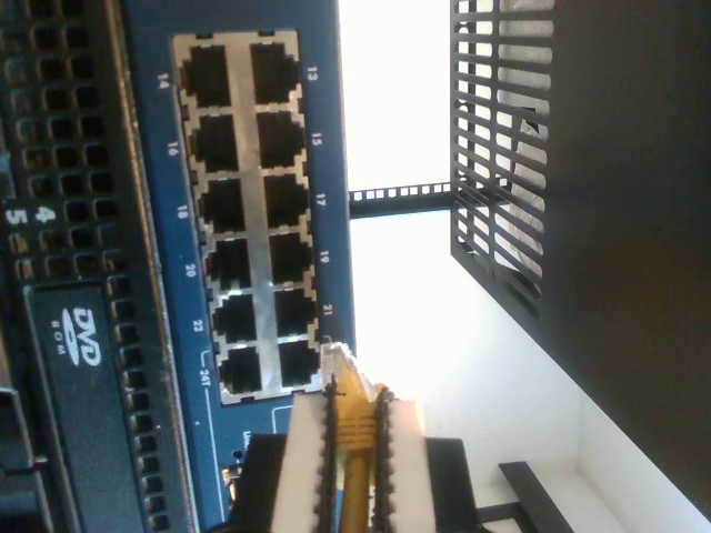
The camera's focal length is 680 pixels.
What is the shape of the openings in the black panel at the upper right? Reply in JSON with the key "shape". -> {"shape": "long narrow slots"}
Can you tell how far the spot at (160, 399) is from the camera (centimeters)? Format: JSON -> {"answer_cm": 15.3}
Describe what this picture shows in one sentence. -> A gripper holds a yellow cable with a clear plug near a blue panel of empty network ports, beside a black computer with a DVD-ROM label and inside what looks like an equipment rack.
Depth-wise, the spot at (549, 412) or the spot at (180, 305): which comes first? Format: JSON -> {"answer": "spot at (180, 305)"}
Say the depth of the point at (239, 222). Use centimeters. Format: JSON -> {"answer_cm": 15.4}
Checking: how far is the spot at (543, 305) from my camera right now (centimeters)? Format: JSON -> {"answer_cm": 42.9}
